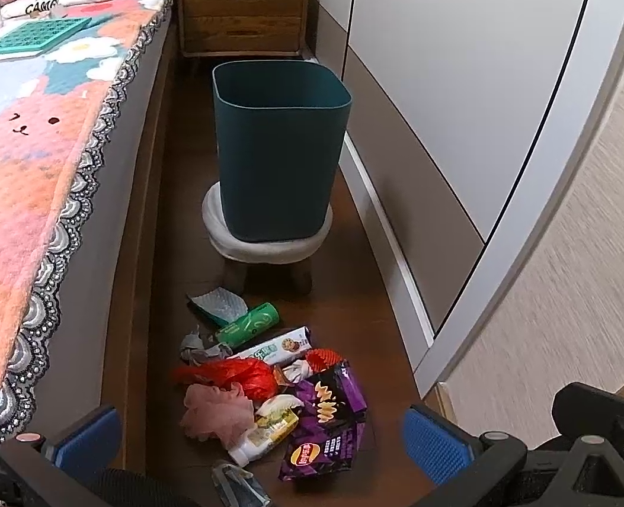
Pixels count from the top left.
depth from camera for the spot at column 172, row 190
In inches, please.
Approximately 49.1 inches

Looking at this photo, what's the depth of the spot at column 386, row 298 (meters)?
Approximately 1.060 meters

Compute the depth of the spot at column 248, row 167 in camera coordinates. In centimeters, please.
Approximately 78.9 centimeters

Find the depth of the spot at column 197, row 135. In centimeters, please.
Approximately 146.9 centimeters

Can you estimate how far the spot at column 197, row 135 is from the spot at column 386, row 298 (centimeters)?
Approximately 86.7 centimeters

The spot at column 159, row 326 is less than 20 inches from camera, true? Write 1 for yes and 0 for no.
0

